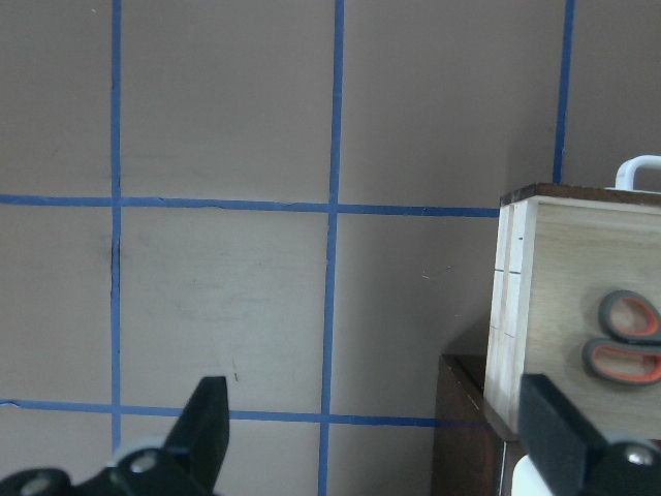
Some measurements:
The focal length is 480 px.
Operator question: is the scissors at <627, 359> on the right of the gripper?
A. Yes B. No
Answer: A. Yes
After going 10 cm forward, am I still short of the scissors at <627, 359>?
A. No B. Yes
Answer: B. Yes
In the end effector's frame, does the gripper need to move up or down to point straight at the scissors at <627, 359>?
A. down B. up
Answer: A. down
